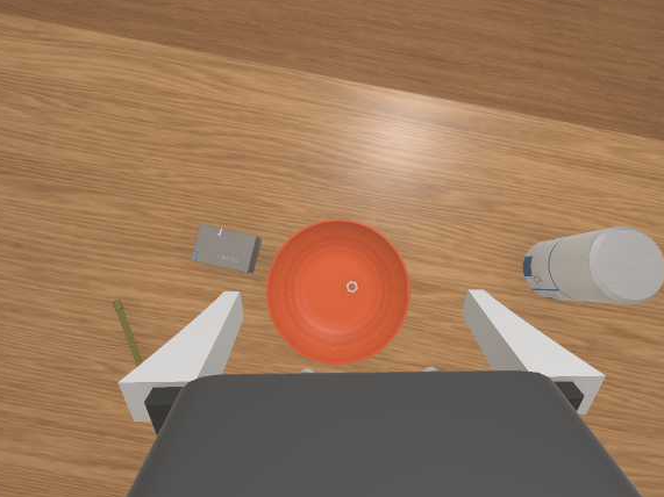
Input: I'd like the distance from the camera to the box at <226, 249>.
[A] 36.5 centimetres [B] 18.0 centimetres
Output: A
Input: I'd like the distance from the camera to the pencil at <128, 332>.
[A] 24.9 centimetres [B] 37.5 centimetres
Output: B
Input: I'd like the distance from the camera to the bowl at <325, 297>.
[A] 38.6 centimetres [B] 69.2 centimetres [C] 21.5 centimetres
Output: A
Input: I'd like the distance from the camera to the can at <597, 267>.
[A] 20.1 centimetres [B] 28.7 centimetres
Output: B
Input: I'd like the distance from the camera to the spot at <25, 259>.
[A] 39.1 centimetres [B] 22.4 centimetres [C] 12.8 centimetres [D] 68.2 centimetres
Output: A
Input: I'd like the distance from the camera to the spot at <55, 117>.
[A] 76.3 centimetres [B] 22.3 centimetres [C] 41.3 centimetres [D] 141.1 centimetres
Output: C
